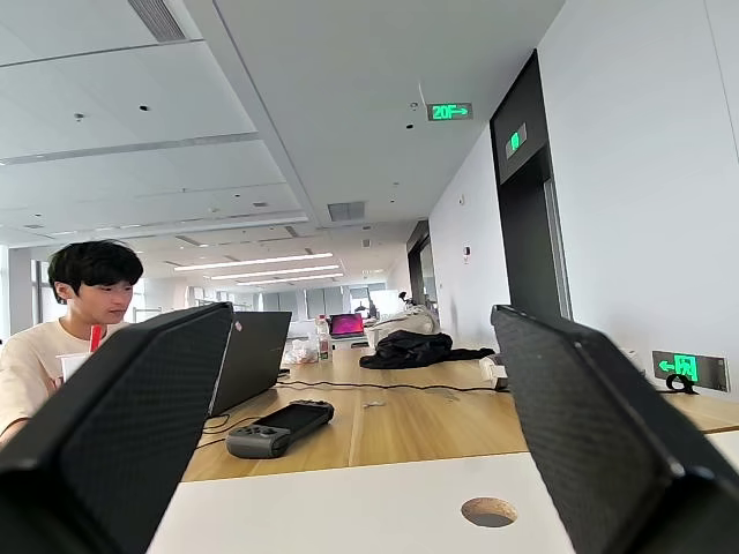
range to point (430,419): 60 cm
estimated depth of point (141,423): 6 cm
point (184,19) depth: 166 cm
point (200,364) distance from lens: 8 cm
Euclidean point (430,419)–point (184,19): 211 cm
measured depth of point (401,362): 122 cm
